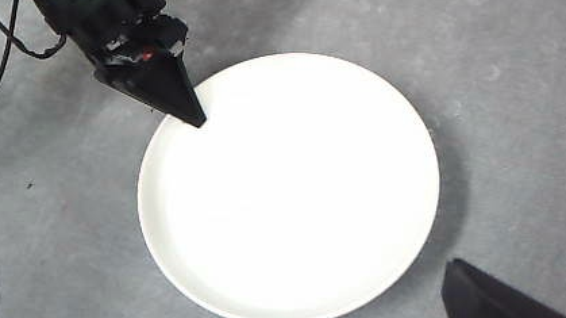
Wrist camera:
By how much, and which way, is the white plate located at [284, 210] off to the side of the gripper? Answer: right by 0.047 m
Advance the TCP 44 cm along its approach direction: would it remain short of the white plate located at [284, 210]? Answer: no
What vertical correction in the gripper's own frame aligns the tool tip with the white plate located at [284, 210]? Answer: down by 0.139 m
